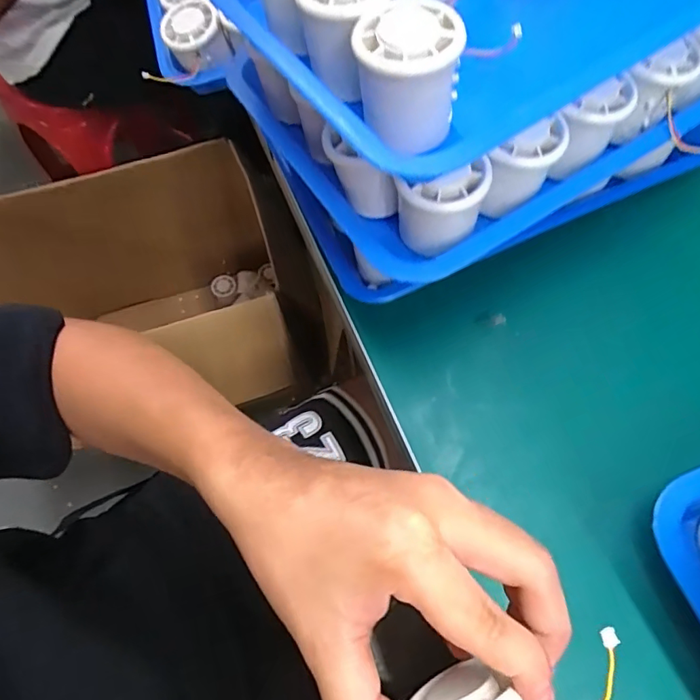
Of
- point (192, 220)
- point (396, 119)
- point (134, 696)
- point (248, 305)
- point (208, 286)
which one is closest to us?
point (396, 119)

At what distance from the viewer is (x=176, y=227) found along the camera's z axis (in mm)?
1113

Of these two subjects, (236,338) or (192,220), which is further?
(192,220)

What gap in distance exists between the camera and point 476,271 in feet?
1.253

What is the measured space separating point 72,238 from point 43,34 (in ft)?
1.395

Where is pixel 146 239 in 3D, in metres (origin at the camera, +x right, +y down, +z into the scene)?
(-0.457, -0.249, 1.144)

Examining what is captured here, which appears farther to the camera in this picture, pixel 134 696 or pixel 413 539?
pixel 134 696

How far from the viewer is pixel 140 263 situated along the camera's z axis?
3.931 feet

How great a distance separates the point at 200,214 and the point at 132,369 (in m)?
0.864

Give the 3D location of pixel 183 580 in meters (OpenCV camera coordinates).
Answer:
(-0.127, 0.176, 0.382)

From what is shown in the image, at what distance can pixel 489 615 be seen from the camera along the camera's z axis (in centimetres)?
17.2

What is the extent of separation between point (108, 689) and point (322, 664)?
8.31 inches

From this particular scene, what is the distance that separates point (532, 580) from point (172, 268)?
118.4 cm

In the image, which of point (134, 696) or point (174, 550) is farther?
point (174, 550)

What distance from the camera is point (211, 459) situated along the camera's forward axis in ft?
0.745

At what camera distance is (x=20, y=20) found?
81.5 cm

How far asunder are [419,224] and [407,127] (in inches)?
2.46

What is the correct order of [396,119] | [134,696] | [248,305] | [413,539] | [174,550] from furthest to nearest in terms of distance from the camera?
[248,305] > [174,550] > [134,696] > [396,119] > [413,539]

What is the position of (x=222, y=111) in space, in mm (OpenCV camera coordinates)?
(-277, -521, 1104)

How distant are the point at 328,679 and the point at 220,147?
2.960 feet

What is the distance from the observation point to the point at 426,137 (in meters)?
0.291

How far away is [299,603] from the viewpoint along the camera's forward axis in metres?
0.189

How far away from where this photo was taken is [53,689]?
0.985ft
